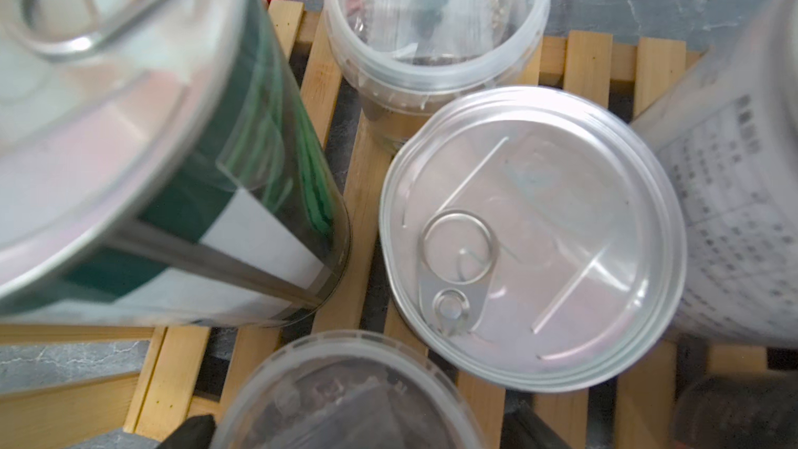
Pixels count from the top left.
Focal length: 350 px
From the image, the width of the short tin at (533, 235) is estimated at 77 mm.
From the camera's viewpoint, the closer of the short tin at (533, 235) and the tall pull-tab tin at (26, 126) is the tall pull-tab tin.
